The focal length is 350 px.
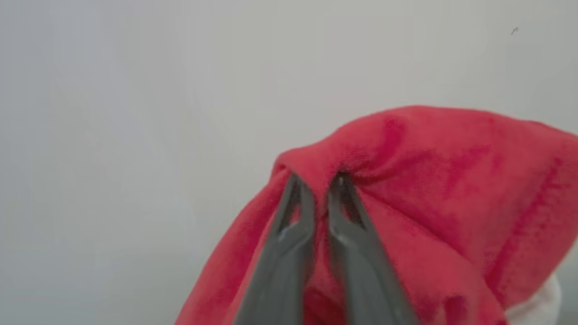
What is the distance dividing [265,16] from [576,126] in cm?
43.0

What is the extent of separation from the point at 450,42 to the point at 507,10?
0.068 meters

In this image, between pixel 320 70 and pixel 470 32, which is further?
pixel 320 70

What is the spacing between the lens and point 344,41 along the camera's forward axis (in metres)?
0.450

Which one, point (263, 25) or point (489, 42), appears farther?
point (263, 25)

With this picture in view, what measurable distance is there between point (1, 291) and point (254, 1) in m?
0.495

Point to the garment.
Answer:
[450,191]

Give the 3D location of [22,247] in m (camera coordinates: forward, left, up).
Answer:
(0.483, 0.350, -0.112)

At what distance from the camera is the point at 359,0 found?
41.7 centimetres

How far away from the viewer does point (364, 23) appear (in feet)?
1.406

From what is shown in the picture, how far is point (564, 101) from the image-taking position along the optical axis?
38.5 centimetres

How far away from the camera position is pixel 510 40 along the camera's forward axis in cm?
37.6

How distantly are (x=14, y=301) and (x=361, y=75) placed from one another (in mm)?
542

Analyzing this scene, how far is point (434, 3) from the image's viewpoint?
0.387 metres

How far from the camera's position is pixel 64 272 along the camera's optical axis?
0.531m

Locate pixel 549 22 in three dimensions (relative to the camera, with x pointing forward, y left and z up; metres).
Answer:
(0.351, -0.290, 0.157)

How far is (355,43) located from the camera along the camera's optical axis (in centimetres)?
44.6
